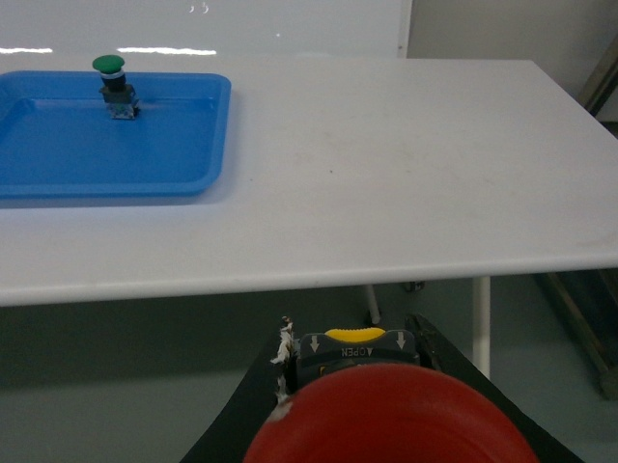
Range to the point at (421, 192)? (in inches) Leave out the unit.
Answer: 18.8
Please report the distance between the lens and the red button at (392, 416). (in inches) Leave out the unit.
Answer: 2.5
Would the green-capped button at (114, 82) be more than 30 inches from the camera in this shot? (yes/no)
Answer: No.
